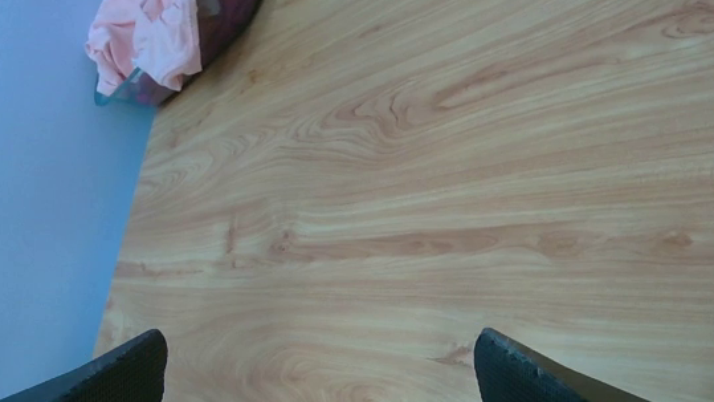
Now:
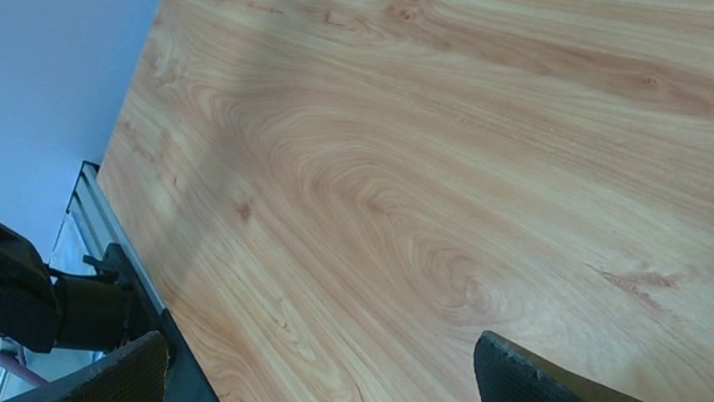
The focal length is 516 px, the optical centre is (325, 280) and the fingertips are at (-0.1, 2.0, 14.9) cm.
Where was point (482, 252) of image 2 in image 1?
[367, 378]
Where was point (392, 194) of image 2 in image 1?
[303, 364]
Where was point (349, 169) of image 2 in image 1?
[271, 358]
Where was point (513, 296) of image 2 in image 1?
[393, 398]
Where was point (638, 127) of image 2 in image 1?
[423, 268]
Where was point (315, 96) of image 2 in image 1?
[237, 317]
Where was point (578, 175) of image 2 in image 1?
[403, 307]
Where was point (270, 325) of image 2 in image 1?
out of view
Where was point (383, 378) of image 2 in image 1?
out of view
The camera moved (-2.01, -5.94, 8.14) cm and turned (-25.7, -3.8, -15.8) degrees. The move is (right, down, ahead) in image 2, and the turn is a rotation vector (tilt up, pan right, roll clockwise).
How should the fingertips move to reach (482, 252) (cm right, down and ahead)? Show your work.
Match in image 1: (367, 378)
Lens distortion: small
Corrected for the turn = (367, 378) rotated by (25.7, 3.8, 15.8) degrees = (406, 158)
Parallax in y = 158 - 252 = -94 px
Pixels from centre = 158 - 280 = -122 px
Depth = (focal length * move down - pixels from centre * move ahead) / parallax = (516 * (-5.94) - (-122) * 8.14) / (-94) = (-3065.04 - (-993.08)) / (-94) = -2071.96 / (-94) = 22.0 cm
Right of the camera = (x - centre x) * depth / focal length = (482 - 325) * 22.0 / 516 = 6.7 cm
Down from the camera = (y - centre y) * depth / focal length = (252 - 280) * 22.0 / 516 = -1.2 cm
Offset = (right, down, depth) - fingertips = (6.7, -1.2, 22.0) - (-0.1, 2.0, 14.9) = (6.8, -3.2, 7.1) cm
Would closing now pinch that exact spot? no
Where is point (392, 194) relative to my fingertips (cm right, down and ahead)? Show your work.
Match in image 1: (303, 364)
Lens distortion: small
Corrected for the turn = (303, 364) rotated by (25.7, 3.8, 15.8) degrees = (347, 126)
Parallax in y = 126 - 194 = -68 px
Pixels from centre = 126 - 280 = -154 px
Depth = (focal length * move down - pixels from centre * move ahead) / parallax = (516 * (-5.94) - (-154) * 8.14) / (-68) = (-3065.04 - (-1253.56)) / (-68) = -1811.48 / (-68) = 26.6 cm
Right of the camera = (x - centre x) * depth / focal length = (392 - 325) * 26.6 / 516 = 3.5 cm
Down from the camera = (y - centre y) * depth / focal length = (194 - 280) * 26.6 / 516 = -4.4 cm
Offset = (right, down, depth) - fingertips = (3.5, -4.4, 26.6) - (-0.1, 2.0, 14.9) = (3.6, -6.4, 11.7) cm
Would closing now pinch that exact spot? no
